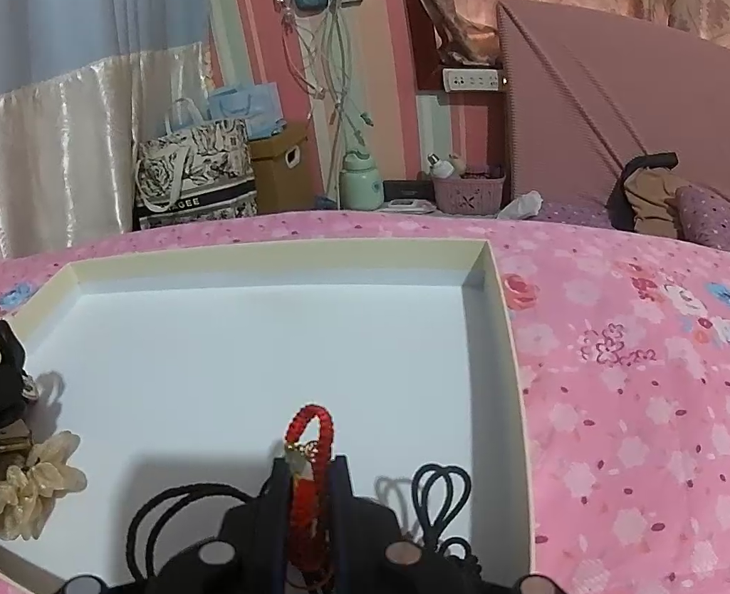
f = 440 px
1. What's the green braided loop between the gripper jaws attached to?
The braided loop between the jaws is red, not green.
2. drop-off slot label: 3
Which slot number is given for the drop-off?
The drop-off slot is 3.
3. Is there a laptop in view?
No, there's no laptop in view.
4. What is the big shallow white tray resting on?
a bed with a pink floral cover
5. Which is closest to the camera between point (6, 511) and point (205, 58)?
Point (6, 511).
